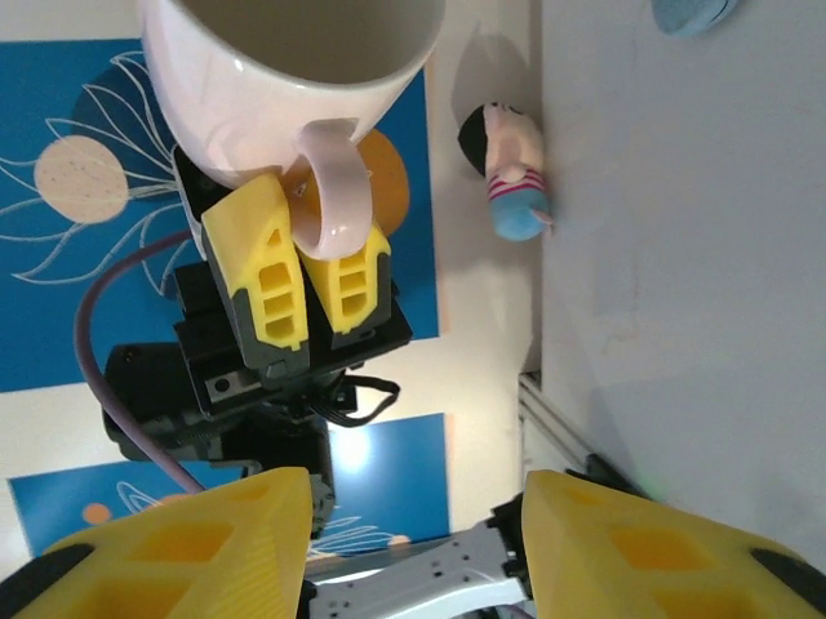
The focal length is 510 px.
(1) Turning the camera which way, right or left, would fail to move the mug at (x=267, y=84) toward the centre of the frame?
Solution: right
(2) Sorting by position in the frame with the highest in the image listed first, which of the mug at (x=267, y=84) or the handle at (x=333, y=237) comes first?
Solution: the mug
